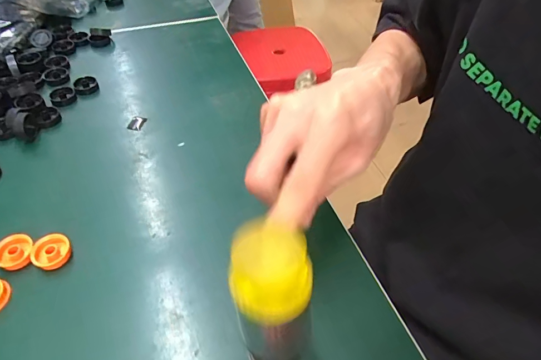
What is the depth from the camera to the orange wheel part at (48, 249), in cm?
26.7
